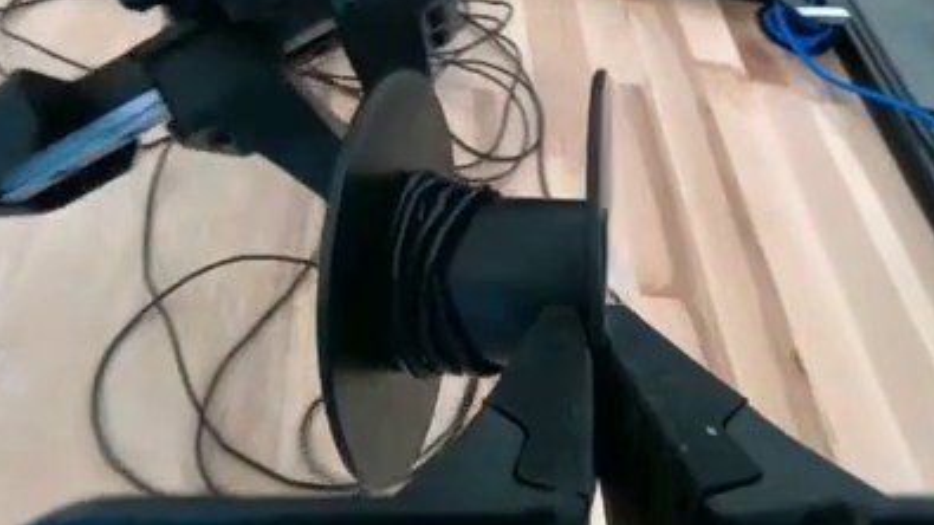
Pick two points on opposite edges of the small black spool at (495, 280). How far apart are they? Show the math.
Physical span: about 4.1 cm
Endpoints: (322, 280), (606, 280)
Span in the image = 606 - 322 = 284 px
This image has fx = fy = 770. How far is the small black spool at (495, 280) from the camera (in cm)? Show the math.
Depth = focal length * physical span / span in the image = 770 * 4.1 / 284 = 11.1 cm
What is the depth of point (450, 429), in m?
0.346
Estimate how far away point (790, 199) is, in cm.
50.8
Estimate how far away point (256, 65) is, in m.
0.172
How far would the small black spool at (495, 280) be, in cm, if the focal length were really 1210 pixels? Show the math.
Depth = focal length * physical span / span in the image = 1210 * 4.1 / 284 = 17.5 cm
